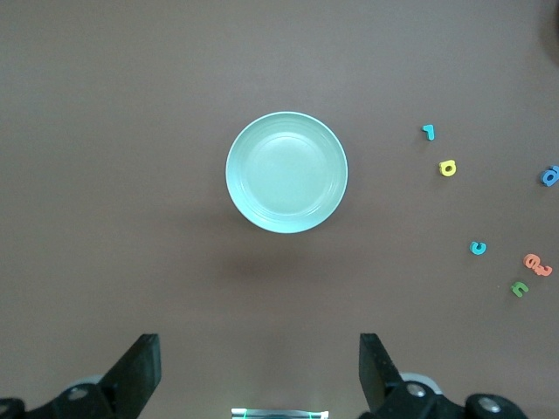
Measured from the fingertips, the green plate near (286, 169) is 426 mm away.
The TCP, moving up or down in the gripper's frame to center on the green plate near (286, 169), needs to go 99 mm up.
